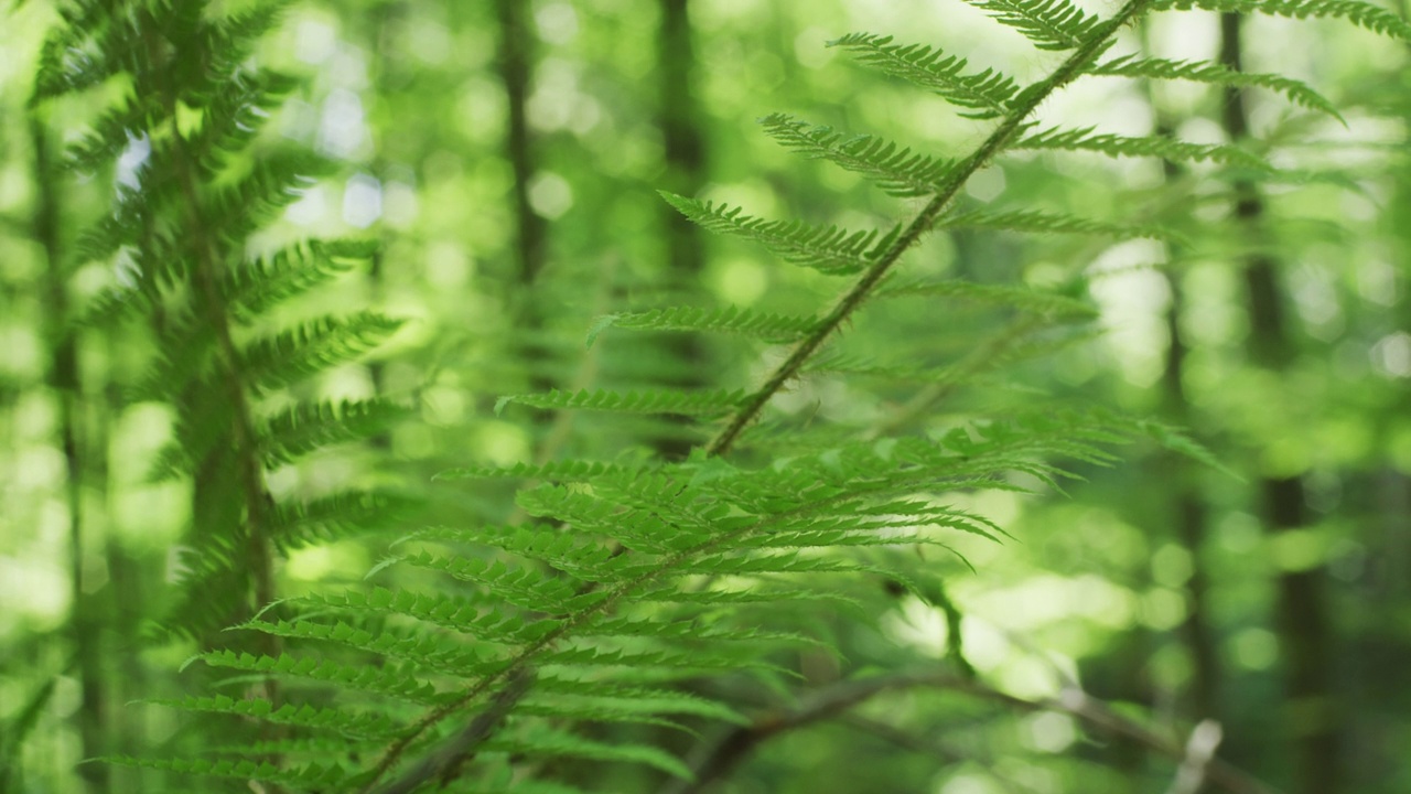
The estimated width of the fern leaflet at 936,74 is 1.7 cm.
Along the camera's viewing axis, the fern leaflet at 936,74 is 51.3 cm out.
